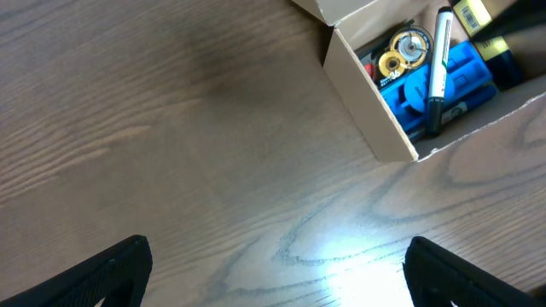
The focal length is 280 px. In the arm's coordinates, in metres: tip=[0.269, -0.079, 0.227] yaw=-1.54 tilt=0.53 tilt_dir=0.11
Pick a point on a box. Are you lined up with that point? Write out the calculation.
Box: at (361, 18)
Spot straight below the gripper: (283, 197)
Offset right in the picture ≈ 0.071 m
Offset up in the picture ≈ 0.169 m
Picture right, in the arm's axes = (cos(yaw), sin(yaw)) = (cos(-1.54), sin(-1.54)) = (0.031, -1.000)
Picture up, in the arm's axes = (-sin(yaw), cos(yaw)) = (1.000, 0.031)
Move = offset right * picture right + offset up * picture up = 0.071 * (0.031, -1.000) + 0.169 * (1.000, 0.031) = (0.171, -0.066) m
Goal = tip + move = (0.269, -0.079) + (0.171, -0.066) = (0.440, -0.145) m
Length of the move = sqrt(0.171^2 + (-0.066)^2) = 0.183 m
Lined up (within 0.02 m)? 0.183 >= 0.02, so no
